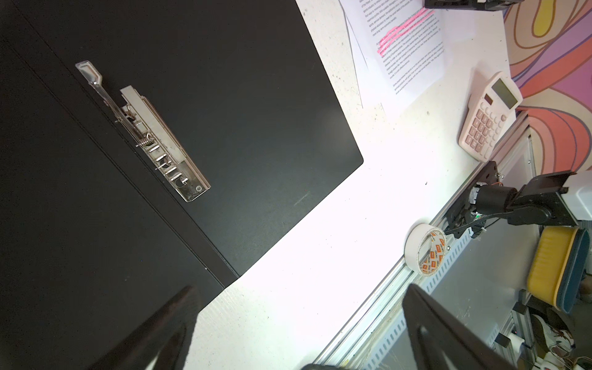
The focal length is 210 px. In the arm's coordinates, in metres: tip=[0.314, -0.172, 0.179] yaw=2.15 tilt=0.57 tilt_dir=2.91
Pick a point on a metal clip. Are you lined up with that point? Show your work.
Metal clip: pixel (160, 141)
Going straight down, the gripper lands at: (235, 216)
Offset right in the picture ≈ -0.067 m
Offset up in the picture ≈ 0.077 m
Picture right, in the arm's axes = (cos(yaw), sin(yaw)) = (cos(2.15), sin(2.15)) = (-0.547, 0.837)
Picture up, in the arm's axes = (-sin(yaw), cos(yaw)) = (-0.837, -0.547)
Move = offset right × picture right + offset up × picture up = -0.067 × (-0.547, 0.837) + 0.077 × (-0.837, -0.547) = (-0.028, -0.098) m
Goal = tip + move = (0.314, -0.172) + (-0.028, -0.098) = (0.286, -0.270) m
Length of the move = √((-0.028)² + (-0.098)²) = 0.102 m
Lined up (within 0.02 m)? 0.102 ≥ 0.02, so no
